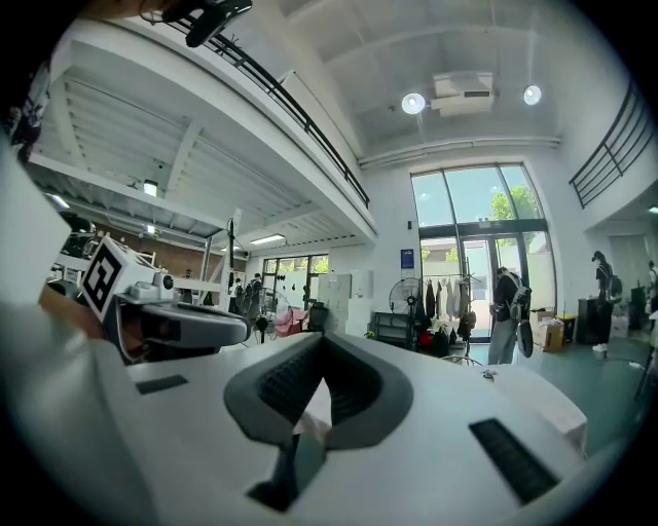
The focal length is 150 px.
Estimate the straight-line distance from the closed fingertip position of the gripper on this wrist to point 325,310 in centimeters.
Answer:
395.1

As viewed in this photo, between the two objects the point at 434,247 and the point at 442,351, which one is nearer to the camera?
the point at 442,351

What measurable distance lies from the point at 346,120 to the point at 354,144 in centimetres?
70.5

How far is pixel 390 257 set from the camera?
3.634 m

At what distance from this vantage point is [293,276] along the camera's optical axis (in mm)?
5749

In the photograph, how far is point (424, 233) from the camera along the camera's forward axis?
353.3 cm

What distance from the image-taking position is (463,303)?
238.6 cm

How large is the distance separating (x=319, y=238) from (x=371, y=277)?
6.608 feet

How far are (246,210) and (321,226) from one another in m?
1.761

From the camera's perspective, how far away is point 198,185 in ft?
6.474

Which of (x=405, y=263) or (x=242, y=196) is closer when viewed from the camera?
(x=242, y=196)

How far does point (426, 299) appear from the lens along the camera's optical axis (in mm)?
2945

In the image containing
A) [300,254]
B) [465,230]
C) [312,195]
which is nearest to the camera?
[312,195]

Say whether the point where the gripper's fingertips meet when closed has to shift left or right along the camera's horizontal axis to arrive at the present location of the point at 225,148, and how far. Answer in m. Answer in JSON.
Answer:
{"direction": "left", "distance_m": 1.223}

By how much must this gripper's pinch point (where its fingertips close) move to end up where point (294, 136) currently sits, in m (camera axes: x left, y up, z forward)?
(0.334, 1.329, 1.229)

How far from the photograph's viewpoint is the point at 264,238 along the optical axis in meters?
3.665

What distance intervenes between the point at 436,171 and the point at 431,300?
11.758 ft

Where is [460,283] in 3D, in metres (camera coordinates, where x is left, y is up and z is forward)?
(-2.631, -0.471, 2.514)

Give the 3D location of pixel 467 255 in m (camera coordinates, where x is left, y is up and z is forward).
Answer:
(-3.257, 0.096, 2.897)

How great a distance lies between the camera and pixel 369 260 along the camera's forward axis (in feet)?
12.769

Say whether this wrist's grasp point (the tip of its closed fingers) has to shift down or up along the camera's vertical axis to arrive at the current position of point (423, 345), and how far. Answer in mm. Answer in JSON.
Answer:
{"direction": "down", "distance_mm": 1723}

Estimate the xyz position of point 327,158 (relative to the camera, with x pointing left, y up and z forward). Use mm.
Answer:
(2, 1295, 1786)

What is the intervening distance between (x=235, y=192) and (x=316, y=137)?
1652 millimetres

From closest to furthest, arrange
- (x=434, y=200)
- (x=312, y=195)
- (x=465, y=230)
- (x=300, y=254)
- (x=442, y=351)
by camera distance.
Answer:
(x=312, y=195) → (x=442, y=351) → (x=465, y=230) → (x=434, y=200) → (x=300, y=254)

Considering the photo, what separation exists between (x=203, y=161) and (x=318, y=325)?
3968 millimetres

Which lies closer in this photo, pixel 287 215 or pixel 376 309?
pixel 287 215

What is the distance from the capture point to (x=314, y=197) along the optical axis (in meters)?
2.046
